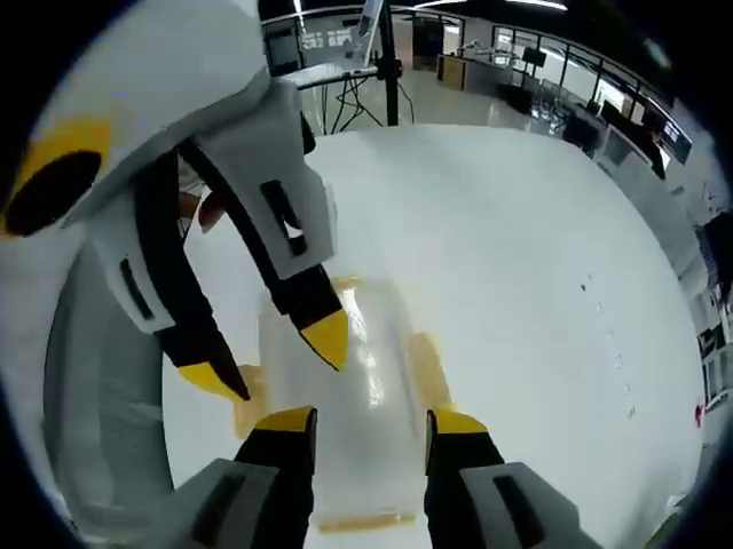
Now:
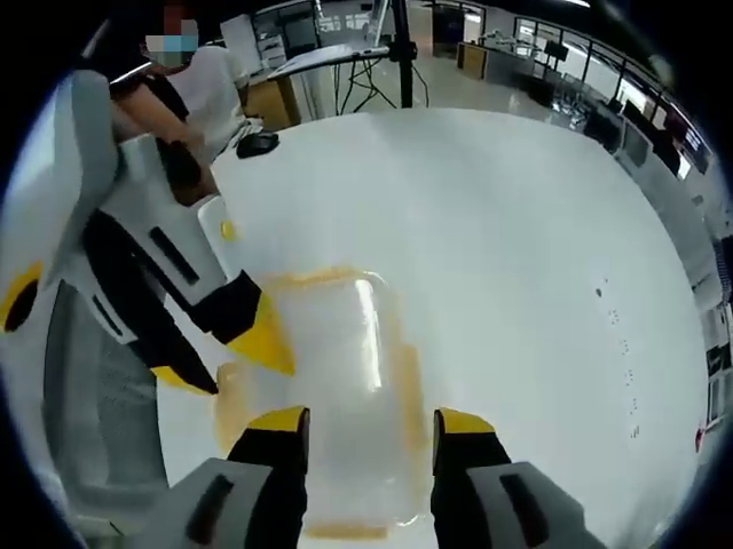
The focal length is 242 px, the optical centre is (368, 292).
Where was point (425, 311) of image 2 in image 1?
[425, 314]
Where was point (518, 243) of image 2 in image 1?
[506, 248]
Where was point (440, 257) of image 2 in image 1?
[436, 265]
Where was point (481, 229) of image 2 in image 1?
[472, 237]
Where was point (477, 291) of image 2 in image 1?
[471, 293]
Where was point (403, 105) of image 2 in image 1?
[390, 123]
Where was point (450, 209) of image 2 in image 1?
[442, 220]
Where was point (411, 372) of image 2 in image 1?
[417, 371]
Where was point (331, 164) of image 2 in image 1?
[327, 180]
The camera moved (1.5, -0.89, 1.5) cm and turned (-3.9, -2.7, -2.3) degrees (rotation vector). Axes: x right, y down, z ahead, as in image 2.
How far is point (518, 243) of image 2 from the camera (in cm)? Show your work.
Match in image 1: (506, 248)
Lens distortion: too large to triangulate
Depth by eye ≈ 24.4 cm
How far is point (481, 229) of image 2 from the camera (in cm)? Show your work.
Match in image 1: (472, 237)
Lens distortion: too large to triangulate
Depth by eye ≈ 25.6 cm
